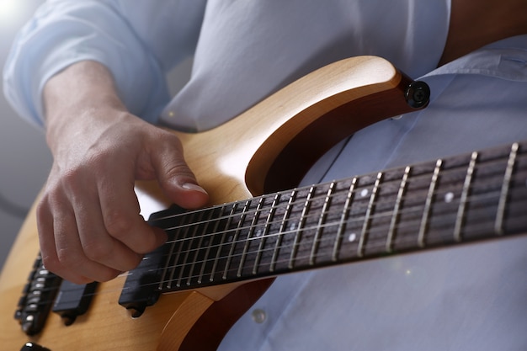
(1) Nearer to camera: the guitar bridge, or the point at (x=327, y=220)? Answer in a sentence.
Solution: Between the point at (x=327, y=220) and the guitar bridge, the nearer to the camera turns out to be the point at (x=327, y=220).
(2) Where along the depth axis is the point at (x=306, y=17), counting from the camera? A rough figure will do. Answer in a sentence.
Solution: The camera is separated from the point at (x=306, y=17) by 82 centimetres.
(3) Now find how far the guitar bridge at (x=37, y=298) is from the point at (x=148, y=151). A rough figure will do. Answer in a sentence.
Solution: From the point at (x=148, y=151) to the guitar bridge at (x=37, y=298) it is 18 centimetres.
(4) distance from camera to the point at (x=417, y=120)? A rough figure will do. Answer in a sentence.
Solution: The z-distance from the camera to the point at (x=417, y=120) is 77 centimetres.
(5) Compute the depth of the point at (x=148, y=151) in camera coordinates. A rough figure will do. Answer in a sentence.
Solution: Seen from the camera, the point at (x=148, y=151) lies at a depth of 79 centimetres.
